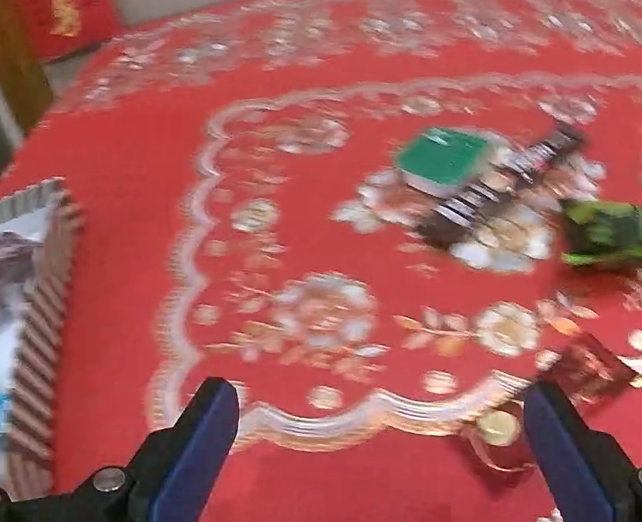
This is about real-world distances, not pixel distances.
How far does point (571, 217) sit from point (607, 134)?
12.5cm

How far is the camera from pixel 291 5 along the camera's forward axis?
519mm

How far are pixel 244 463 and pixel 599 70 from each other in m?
0.427

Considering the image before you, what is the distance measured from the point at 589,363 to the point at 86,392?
0.241m

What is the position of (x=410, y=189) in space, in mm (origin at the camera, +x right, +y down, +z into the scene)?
(53, -43, 271)

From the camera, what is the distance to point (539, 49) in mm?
384

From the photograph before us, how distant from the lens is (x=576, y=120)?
0.303 m

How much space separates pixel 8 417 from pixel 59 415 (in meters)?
0.042

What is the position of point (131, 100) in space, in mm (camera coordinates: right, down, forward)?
(-186, -152, 406)

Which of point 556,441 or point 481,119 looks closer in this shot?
point 556,441

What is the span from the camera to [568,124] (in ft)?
0.984

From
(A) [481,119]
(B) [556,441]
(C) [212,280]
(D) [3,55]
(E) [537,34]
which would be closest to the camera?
(B) [556,441]

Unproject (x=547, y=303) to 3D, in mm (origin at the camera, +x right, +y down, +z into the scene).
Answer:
(110, 21, 207)

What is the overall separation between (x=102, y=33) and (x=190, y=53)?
23.8 centimetres

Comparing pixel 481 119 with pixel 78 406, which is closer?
pixel 78 406

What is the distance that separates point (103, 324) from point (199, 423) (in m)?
0.168

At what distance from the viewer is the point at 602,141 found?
0.927 feet

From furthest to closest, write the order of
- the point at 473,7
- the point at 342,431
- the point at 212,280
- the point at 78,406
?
the point at 473,7, the point at 212,280, the point at 78,406, the point at 342,431

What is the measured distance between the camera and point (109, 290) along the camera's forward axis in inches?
9.88

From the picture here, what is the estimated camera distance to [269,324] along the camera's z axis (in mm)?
222

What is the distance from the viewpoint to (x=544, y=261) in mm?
224

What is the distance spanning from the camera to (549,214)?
244mm
